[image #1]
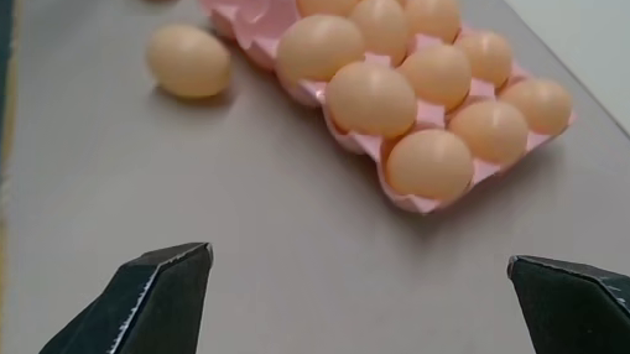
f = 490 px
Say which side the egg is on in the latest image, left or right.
left
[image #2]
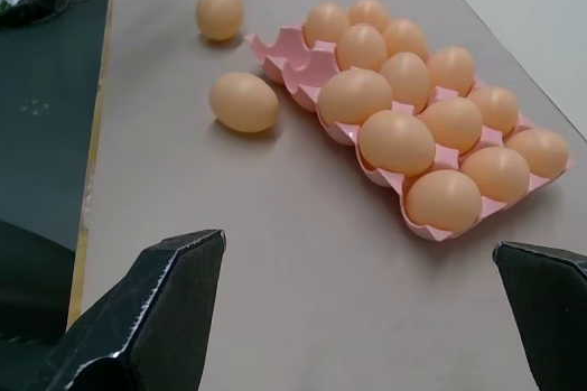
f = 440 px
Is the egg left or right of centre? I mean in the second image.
right
